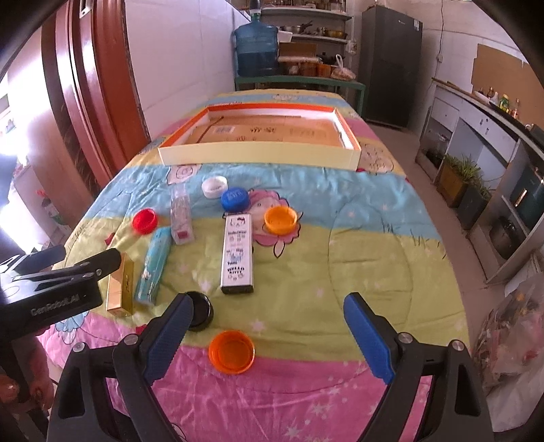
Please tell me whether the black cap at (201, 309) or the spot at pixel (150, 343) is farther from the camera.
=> The black cap at (201, 309)
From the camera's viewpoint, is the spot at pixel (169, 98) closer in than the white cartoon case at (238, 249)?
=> No
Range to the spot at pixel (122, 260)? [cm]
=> 16.0 cm
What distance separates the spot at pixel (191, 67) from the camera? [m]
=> 0.485 m
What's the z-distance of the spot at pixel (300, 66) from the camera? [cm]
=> 97.5 cm
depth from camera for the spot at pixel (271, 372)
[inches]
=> 4.7 in
